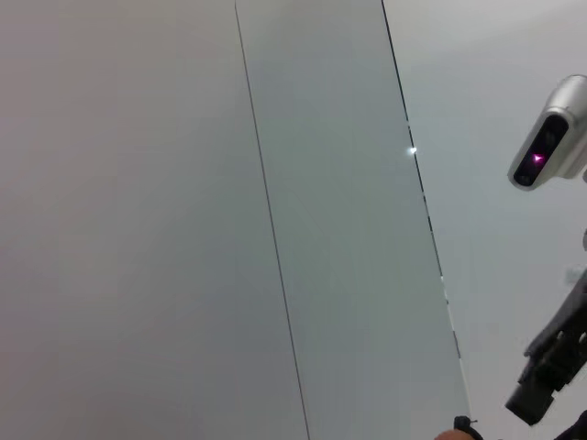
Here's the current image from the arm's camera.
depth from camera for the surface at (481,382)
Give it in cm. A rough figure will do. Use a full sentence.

The photo places the surface at (481,382) at a depth of 86 cm.

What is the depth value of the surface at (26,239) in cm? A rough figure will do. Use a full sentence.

The distance between the camera and the surface at (26,239) comes out to 42 cm.

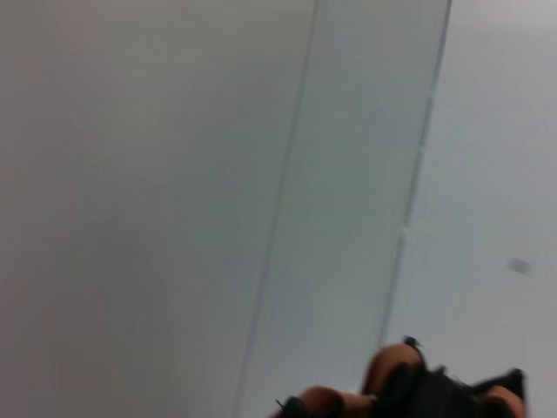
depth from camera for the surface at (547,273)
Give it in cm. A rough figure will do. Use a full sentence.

The photo places the surface at (547,273) at a depth of 83 cm.

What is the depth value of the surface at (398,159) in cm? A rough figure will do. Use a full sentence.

The distance between the camera and the surface at (398,159) comes out to 86 cm.

